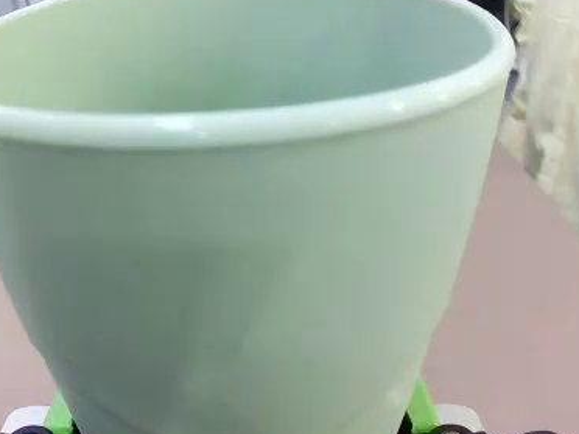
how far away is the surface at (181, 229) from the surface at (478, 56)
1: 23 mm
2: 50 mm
2

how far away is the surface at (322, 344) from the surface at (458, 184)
24 mm

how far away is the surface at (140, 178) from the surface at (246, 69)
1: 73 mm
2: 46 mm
1

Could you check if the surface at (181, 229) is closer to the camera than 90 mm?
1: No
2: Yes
2

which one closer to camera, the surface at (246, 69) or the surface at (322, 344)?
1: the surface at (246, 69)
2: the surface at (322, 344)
2

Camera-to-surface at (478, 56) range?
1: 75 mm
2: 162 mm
1

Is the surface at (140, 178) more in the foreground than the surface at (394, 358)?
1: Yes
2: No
1

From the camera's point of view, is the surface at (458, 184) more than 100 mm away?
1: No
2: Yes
1

